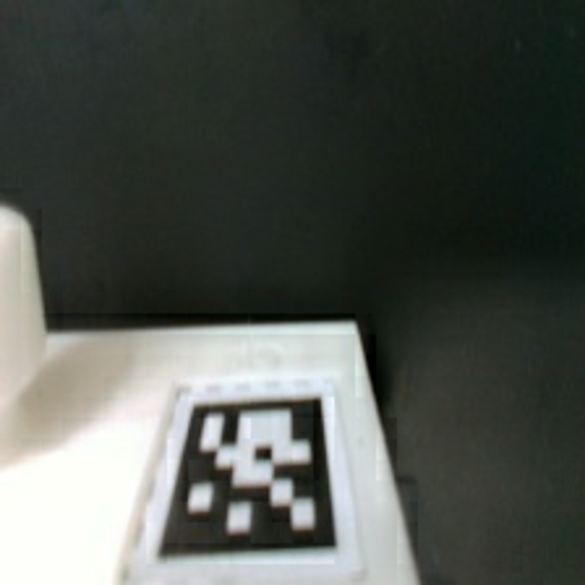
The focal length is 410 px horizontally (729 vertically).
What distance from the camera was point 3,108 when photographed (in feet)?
0.301
